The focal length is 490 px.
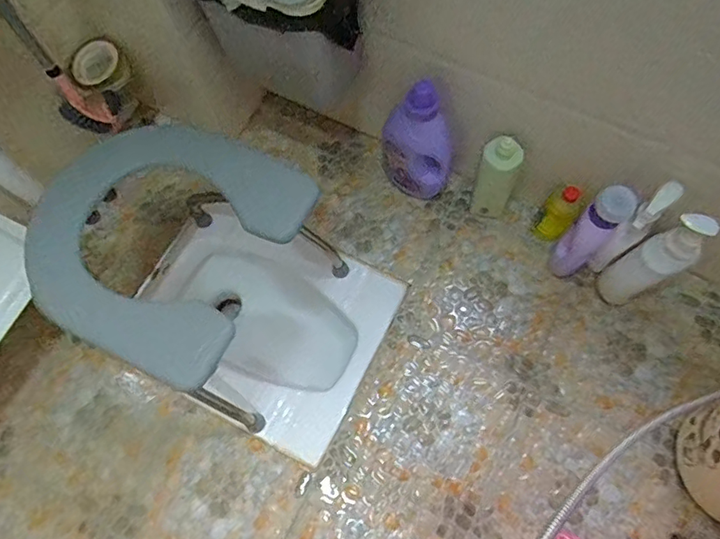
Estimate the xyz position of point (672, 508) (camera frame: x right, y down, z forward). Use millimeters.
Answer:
(579, 443, 905)

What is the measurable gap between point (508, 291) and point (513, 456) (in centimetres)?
33.7

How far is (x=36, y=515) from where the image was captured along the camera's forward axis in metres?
0.98

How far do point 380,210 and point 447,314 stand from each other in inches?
10.92

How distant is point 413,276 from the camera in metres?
1.10

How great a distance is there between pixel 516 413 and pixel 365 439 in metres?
0.32

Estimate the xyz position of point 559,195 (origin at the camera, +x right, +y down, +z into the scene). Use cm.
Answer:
(41.6, -15.5, 102.2)

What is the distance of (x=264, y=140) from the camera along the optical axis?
1.15m

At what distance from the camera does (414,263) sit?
110.9 centimetres

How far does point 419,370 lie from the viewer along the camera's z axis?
1.03 metres

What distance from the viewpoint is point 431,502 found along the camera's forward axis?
3.119 feet

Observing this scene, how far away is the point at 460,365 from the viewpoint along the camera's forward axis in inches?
40.84

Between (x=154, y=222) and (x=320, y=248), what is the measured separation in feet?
1.38

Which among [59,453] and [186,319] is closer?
[186,319]

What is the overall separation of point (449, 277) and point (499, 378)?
0.24 meters

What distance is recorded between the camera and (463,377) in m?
1.03

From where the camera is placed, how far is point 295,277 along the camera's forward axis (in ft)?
3.72

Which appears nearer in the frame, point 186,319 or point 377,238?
point 186,319

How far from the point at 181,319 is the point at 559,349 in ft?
2.50

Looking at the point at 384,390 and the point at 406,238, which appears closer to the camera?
the point at 384,390

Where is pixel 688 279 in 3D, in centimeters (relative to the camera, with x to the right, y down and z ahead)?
(68.4, 2.1, 101.6)
